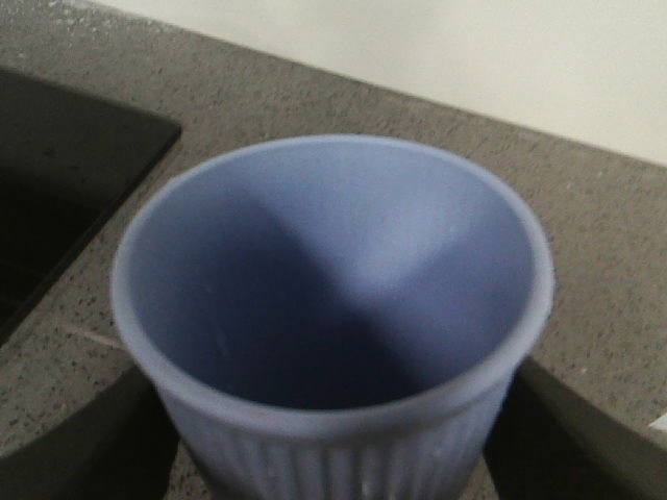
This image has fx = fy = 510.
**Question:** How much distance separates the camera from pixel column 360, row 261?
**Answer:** approximately 14.3 cm

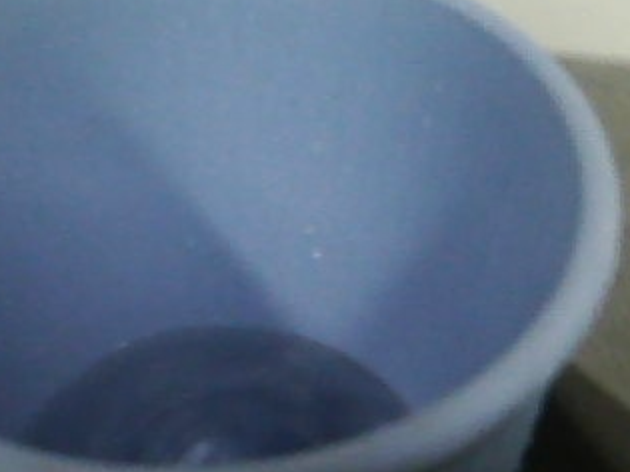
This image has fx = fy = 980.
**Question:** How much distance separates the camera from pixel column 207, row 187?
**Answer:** approximately 13.1 cm

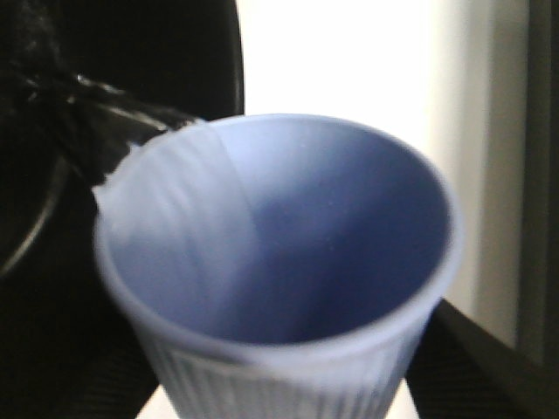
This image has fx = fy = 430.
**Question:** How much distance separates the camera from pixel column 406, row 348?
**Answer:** approximately 8.5 cm

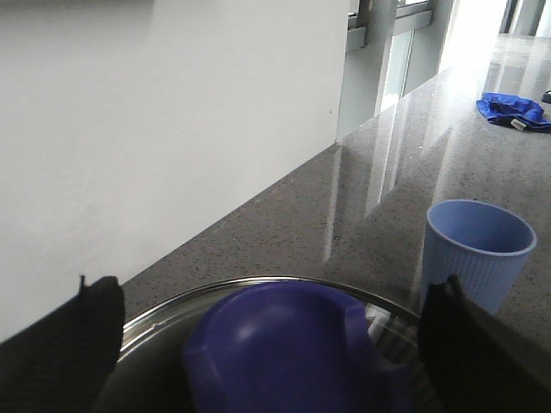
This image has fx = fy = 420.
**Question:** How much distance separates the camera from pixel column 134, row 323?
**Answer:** approximately 20.0 cm

